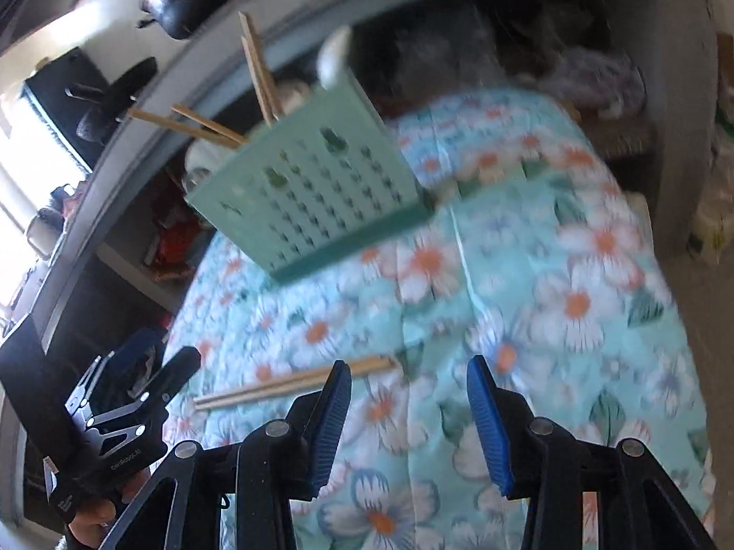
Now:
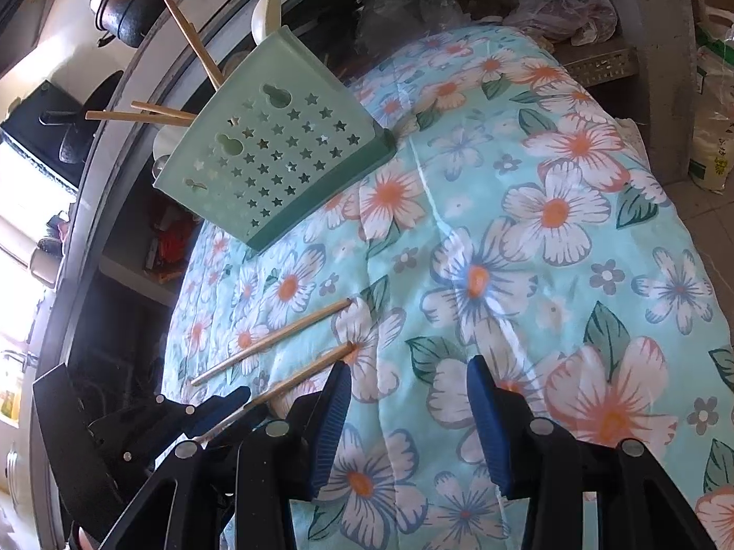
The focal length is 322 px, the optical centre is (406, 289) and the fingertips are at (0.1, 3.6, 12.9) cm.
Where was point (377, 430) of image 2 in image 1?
[405, 479]
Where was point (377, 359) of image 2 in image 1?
[408, 416]
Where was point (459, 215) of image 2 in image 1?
[492, 292]
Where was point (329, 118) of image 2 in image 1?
[378, 172]
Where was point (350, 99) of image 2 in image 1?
[399, 157]
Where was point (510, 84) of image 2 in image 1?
[548, 167]
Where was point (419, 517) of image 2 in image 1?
out of view
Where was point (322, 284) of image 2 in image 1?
[354, 336]
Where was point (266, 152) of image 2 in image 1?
[309, 192]
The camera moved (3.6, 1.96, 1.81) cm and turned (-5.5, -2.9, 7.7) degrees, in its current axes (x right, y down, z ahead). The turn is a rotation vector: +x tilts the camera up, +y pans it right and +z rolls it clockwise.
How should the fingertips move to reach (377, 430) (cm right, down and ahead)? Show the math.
Same point in image 1: (405, 479)
Lens distortion: too large to triangulate
Depth ≈ 15.6 cm
Right of the camera ≈ -1.5 cm
Down from the camera ≈ 7.4 cm
Offset = (right, down, depth) - fingertips = (-1.5, 7.4, 15.6) - (0.1, 3.6, 12.9) = (-1.6, 3.8, 2.7) cm
Between the fingers? no
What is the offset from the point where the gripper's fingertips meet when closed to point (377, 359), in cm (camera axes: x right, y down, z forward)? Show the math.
Same point in image 1: (408, 416)
Lens distortion: small
Corrected for the turn = (408, 416) rotated by (5.5, 2.9, -7.7) degrees = (438, 379)
Shift in x = 438 - 377 = 61 px
Pixels from centre = 438 - 406 = 32 px
Depth = (focal length · move right - pixels from centre · move ahead) / shift = (322 · 3.6 - 32 · 1.81) / 61 = (1159.2 - 57.92) / 61 = 1101.28 / 61 = 18.1 cm
Right of the camera = (x - centre x) · depth / focal length = (377 - 406) · 18.1 / 322 = -1.6 cm
Down from the camera = (y - centre y) · depth / focal length = (359 - 289) · 18.1 / 322 = 3.9 cm
Offset = (right, down, depth) - fingertips = (-1.6, 3.9, 18.1) - (0.1, 3.6, 12.9) = (-1.7, 0.3, 5.2) cm
Between the fingers? no
